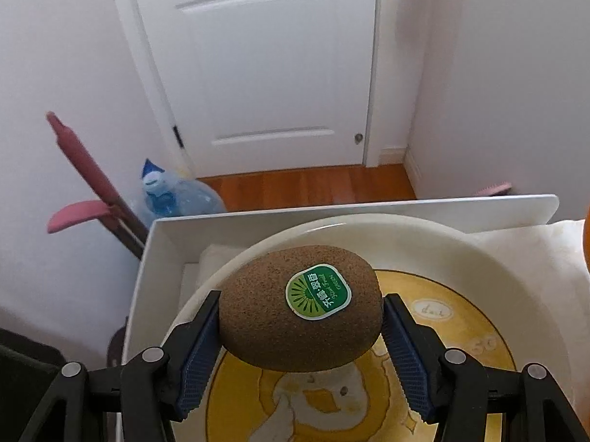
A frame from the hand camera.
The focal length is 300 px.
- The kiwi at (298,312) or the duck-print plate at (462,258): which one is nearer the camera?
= kiwi
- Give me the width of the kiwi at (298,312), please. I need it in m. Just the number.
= 0.053
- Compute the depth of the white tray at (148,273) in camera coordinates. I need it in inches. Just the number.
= 5.2
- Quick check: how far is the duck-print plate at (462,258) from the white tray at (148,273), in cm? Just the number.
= 16.0
